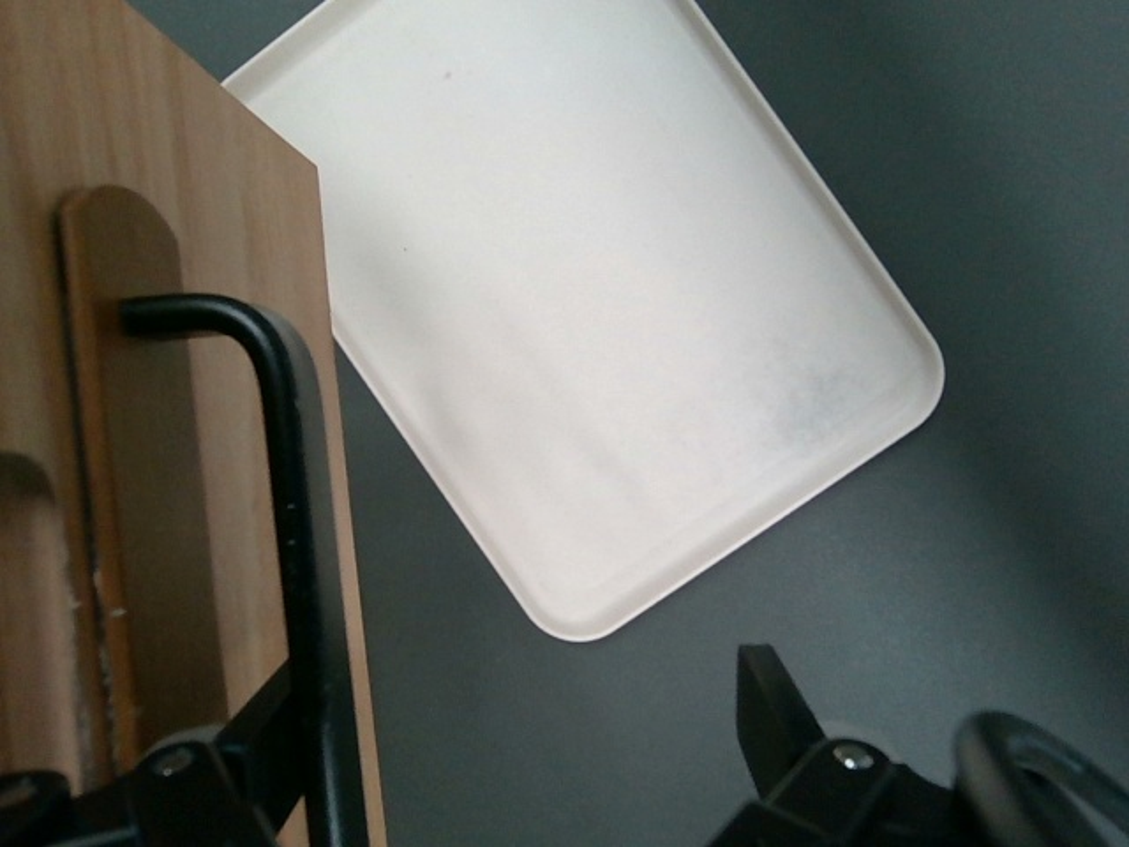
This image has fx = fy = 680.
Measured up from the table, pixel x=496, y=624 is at 0 millimetres.
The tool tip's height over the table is 234 millimetres.
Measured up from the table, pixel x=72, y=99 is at 256 millimetres.
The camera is 385 millimetres above the table.
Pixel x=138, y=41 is 234 millimetres above the table.
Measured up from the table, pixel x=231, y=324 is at 258 millimetres.
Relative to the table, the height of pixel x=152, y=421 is 253 millimetres.
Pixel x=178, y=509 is 248 millimetres above the table.
